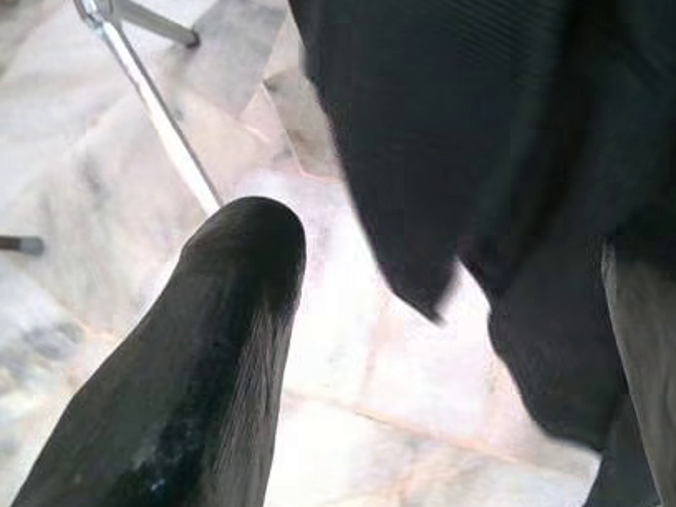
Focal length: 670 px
quick q: point [214, 50] under 0.7 m from the cam? Answer yes or no. no
I want to know how far point [234, 390] is from the camera. (in m) Roughly is fine. Reply in plain English. The depth of point [234, 390] is 0.06 m.
Between point [196, 27] and point [57, 373], what's the distance (m)? Roughly is fine. Reply in plain English. From point [196, 27] to point [57, 373] it is 0.57 m.
In this picture, how far from the camera is point [196, 27] (m)? Roughly is fine. Reply in plain English. The estimated depth of point [196, 27] from the camera is 1.09 m.
How far does point [43, 380] lie from the point of view of this shot (m)? Roughly is fine. Reply in plain English. The estimated depth of point [43, 380] from the camera is 0.90 m.
